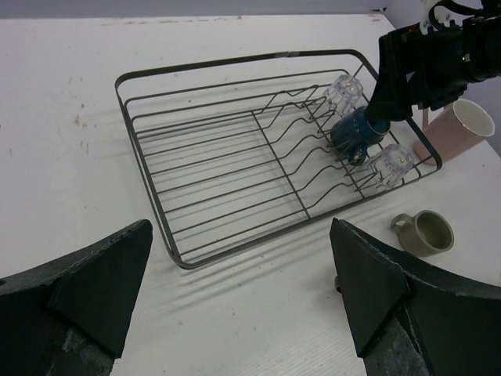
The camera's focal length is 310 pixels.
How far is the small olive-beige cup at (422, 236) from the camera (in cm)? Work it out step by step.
Real span ≈ 6.7 cm
Opposite edges: (419, 212), (425, 256)
Span in pixels = √((425 - 419)² + (256 - 212)²) = 44 px
Depth = focal length × real span / span in pixels = 310 × 6.7 / 44 = 47.2 cm
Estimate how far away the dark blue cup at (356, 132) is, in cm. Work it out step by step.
Real span ≈ 6.3 cm
Opposite edges: (341, 119), (371, 144)
Span in pixels = √((371 - 341)² + (144 - 119)²) = 39 px
Depth = focal length × real span / span in pixels = 310 × 6.3 / 39 = 50.1 cm
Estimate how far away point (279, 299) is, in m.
0.402
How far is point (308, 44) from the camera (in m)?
0.684
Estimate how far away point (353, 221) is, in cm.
48.9
